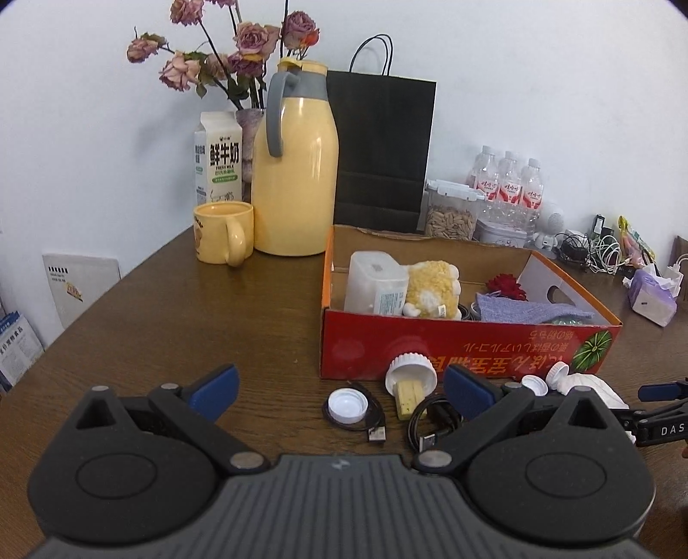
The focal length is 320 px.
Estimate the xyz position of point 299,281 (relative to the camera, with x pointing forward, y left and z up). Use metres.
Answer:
(0.433, 0.058, 0.008)

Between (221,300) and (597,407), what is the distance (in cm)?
37.4

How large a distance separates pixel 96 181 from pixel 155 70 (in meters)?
0.362

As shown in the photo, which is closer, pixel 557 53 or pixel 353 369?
pixel 353 369

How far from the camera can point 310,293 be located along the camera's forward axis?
0.406m

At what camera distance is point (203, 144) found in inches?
19.40

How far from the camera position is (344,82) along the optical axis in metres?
0.519

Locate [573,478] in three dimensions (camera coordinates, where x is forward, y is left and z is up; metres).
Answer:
(0.043, -0.046, -0.038)

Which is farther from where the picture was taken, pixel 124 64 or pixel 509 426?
pixel 124 64

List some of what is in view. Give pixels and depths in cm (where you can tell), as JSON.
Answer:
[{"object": "black paper bag", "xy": [382, 145], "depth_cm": 56.1}, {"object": "plush toy", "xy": [432, 290], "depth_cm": 28.7}, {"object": "yellow thermos", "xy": [296, 167], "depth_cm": 44.6}, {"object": "clear container", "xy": [374, 282]}, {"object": "purple cloth", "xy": [529, 309], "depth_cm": 34.2}, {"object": "red cardboard box", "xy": [469, 351], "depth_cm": 25.4}]

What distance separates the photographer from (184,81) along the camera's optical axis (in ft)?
1.326

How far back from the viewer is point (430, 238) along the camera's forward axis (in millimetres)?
445

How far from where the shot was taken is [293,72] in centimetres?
40.2

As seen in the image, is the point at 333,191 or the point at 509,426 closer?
the point at 509,426

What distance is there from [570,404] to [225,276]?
0.426 metres

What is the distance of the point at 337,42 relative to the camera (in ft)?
1.820

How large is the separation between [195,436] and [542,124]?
875 millimetres

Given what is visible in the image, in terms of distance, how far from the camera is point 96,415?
70mm
